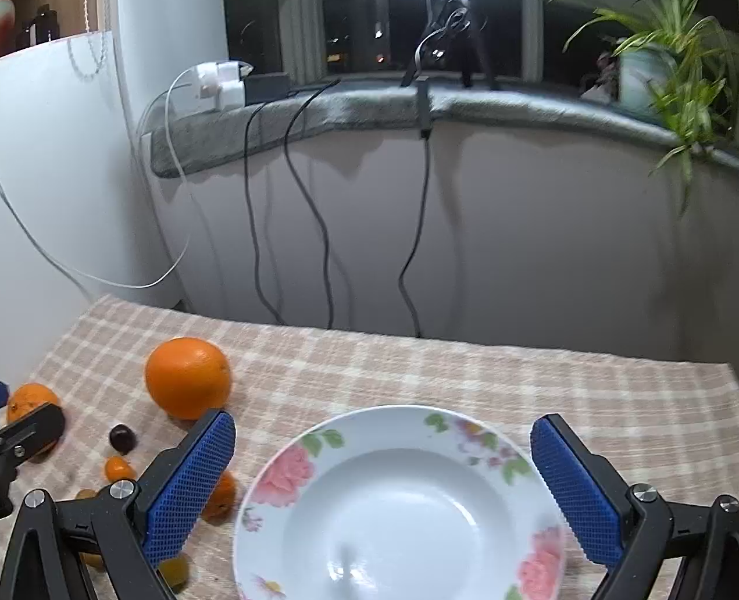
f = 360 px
Q1. From where this photo was taken, how far away is the point at <367, 354>? In cm, please. Round it.
A1. 31 cm or so.

Q2. The floral plate at <407, 550> is how far from the camera? In cm, please. Round it.
A2. It's 17 cm away.

Q3. Estimate the distance from the camera to the point at <471, 124>. In cm, please. Round it.
A3. 35 cm or so.

Q4. Give me the range from the camera to the point at <465, 434>. In cm, please. Round it.
A4. Approximately 21 cm.

Q5. Straight-line distance, the floral plate at <407, 550> to the point at <367, 354>? In cm, please. Round it.
A5. That's roughly 17 cm.

Q6. Is the point at <274, 222> or the point at <484, 498> the nearer one?
A6. Looks like the point at <484, 498>.

